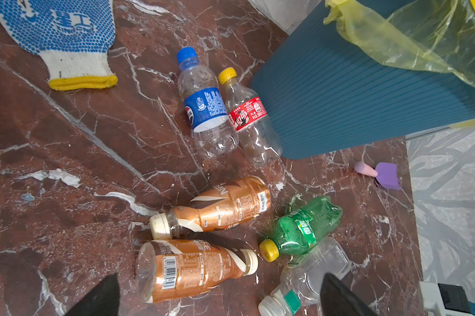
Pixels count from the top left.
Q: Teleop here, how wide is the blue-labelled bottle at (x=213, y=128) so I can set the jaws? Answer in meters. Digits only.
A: 0.052
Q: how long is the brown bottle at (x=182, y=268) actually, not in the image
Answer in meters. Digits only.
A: 0.161
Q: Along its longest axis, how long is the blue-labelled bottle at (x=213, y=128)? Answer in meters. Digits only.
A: 0.158
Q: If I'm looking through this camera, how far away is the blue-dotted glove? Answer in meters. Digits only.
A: 0.285
